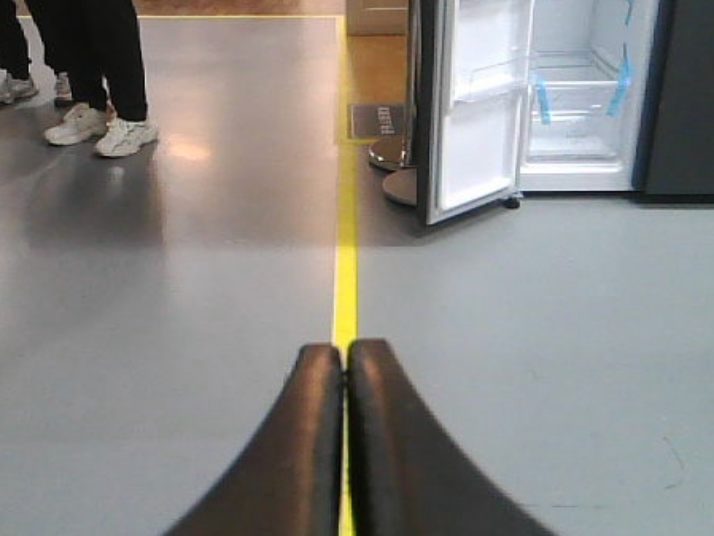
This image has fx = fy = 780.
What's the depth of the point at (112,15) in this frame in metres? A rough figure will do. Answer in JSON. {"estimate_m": 2.5}
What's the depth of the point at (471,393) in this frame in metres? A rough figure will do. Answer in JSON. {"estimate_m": 1.6}
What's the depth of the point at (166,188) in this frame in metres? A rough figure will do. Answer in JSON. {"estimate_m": 2.5}
